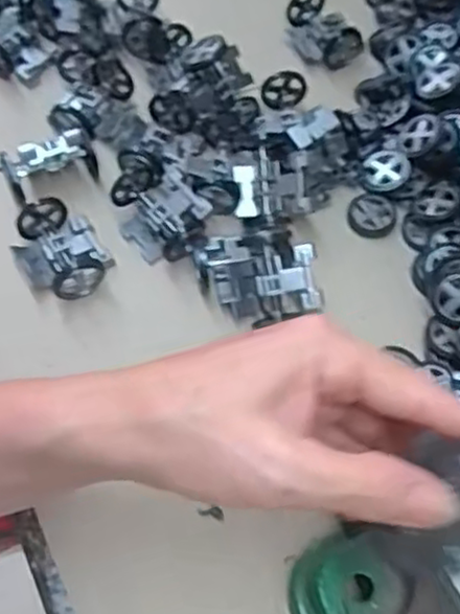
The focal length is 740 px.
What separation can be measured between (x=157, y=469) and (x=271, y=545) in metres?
0.116

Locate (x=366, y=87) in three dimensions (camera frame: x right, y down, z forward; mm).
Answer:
(85, -135, 459)

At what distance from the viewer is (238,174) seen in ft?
1.337

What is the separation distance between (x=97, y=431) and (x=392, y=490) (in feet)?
0.310

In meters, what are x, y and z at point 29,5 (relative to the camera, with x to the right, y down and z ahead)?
(-0.123, -0.185, 0.465)

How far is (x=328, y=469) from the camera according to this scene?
219 millimetres

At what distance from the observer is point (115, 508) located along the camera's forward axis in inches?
12.93

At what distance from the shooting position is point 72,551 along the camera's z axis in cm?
32.0

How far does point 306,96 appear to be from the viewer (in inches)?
17.79

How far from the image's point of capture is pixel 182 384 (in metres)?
0.235

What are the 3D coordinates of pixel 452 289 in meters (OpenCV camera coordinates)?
(0.111, -0.008, 0.365)

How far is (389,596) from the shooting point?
0.287 m

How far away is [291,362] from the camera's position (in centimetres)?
23.3

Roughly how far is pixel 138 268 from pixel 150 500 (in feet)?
0.414

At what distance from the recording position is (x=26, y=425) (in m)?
0.246

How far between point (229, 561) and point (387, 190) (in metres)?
0.220
